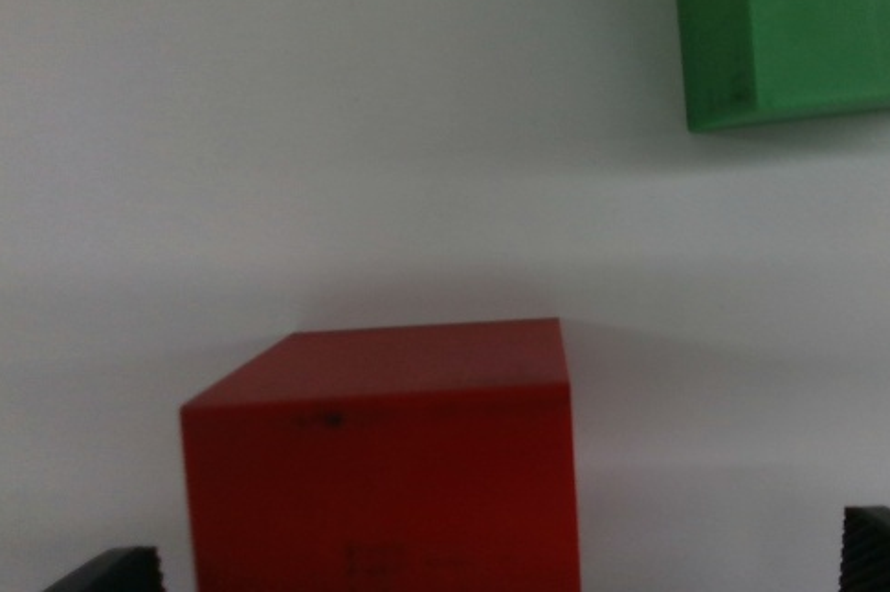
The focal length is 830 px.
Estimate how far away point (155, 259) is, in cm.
16.8
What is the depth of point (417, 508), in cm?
11.2
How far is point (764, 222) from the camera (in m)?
0.162
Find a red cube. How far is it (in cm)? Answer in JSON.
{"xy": [386, 453], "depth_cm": 11.1}
